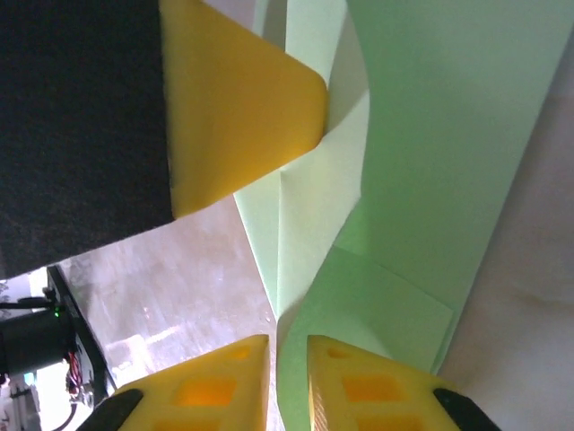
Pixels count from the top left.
the point at x=70, y=277 z distance from camera	403 mm
sensor-to-point at x=264, y=185 distance	132 mm
distant one of the point at x=169, y=225, the point at x=325, y=156	The point at x=169, y=225
distance from the point at x=325, y=156 to the point at x=70, y=277	404 mm
farther from lens, the point at x=540, y=168 or the point at x=194, y=324	The point at x=194, y=324
the point at x=324, y=109 distance from lens	84 mm
spatial distance the point at x=264, y=185 to the point at x=324, y=109	53 mm
